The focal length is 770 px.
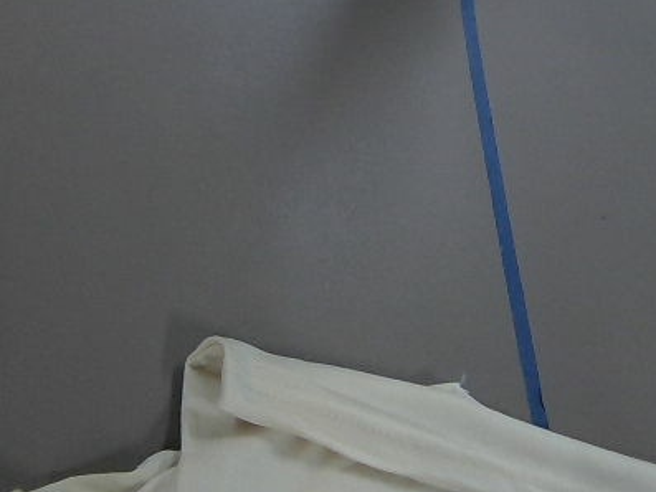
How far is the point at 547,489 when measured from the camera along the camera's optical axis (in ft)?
1.22

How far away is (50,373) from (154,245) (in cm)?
7.0

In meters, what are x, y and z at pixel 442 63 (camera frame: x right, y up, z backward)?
(0.066, 0.106, -0.445)

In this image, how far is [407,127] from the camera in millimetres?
419

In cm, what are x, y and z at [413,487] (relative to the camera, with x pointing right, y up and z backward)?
(3.7, -10.6, -34.4)

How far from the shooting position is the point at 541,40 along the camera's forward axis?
486 mm

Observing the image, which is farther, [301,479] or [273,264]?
[273,264]

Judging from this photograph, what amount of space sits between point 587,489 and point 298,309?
16.6 cm

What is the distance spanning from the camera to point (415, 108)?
42.6 centimetres

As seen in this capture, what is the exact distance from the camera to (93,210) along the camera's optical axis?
33.2cm

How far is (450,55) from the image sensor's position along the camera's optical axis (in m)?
0.45

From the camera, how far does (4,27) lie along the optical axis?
341 mm

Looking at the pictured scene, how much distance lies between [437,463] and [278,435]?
0.242 feet

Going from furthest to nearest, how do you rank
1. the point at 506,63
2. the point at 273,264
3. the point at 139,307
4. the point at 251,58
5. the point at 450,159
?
the point at 506,63
the point at 450,159
the point at 251,58
the point at 273,264
the point at 139,307

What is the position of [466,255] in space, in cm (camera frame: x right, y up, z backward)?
(7.3, -0.5, -40.8)

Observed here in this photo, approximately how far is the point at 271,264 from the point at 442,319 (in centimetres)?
9.3

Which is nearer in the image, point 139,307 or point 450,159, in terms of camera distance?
point 139,307

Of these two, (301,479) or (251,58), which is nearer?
(301,479)

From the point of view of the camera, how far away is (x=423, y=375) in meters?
0.38

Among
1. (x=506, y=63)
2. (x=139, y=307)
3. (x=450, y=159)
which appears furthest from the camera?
(x=506, y=63)

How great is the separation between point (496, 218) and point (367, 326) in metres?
0.10

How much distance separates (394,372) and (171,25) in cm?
20.3

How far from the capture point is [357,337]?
367 mm
